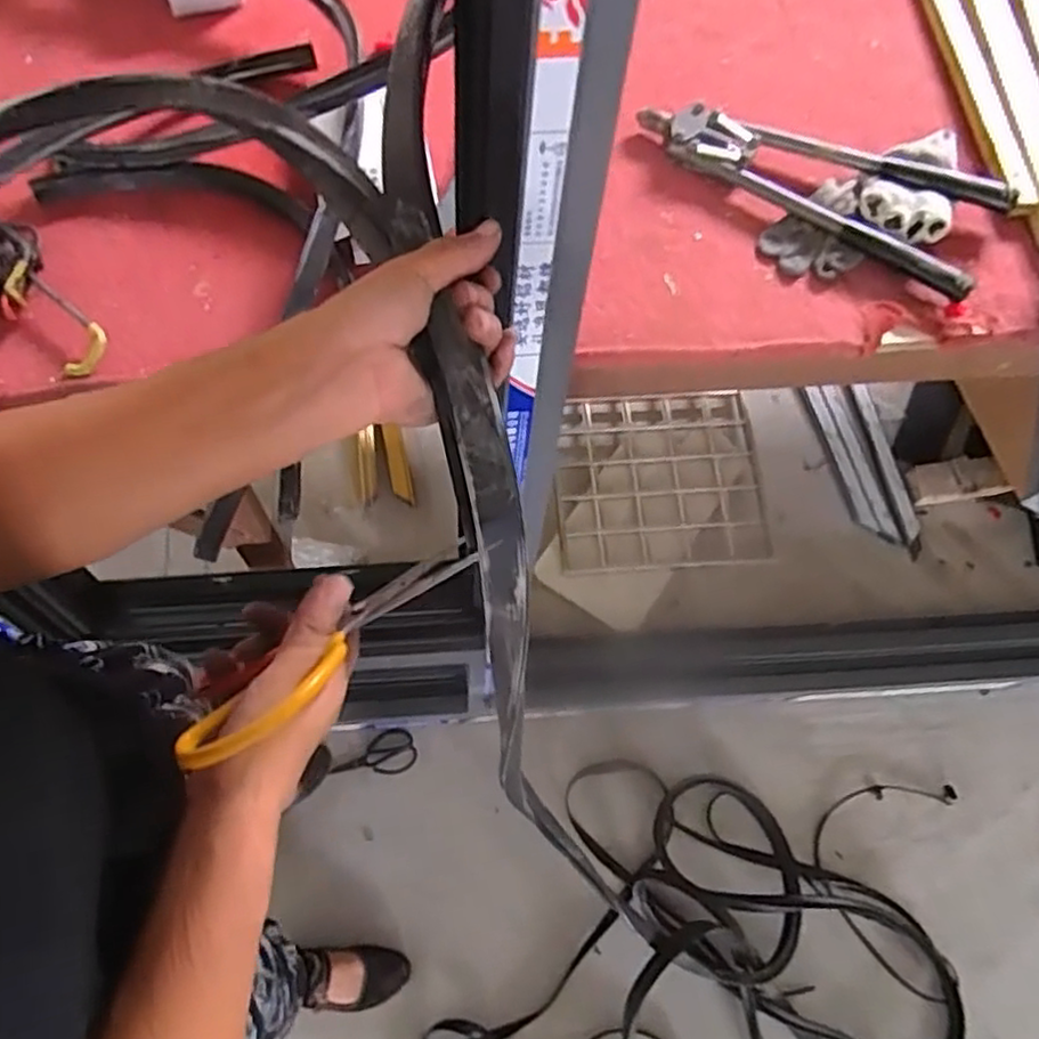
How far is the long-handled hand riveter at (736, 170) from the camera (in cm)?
81.0
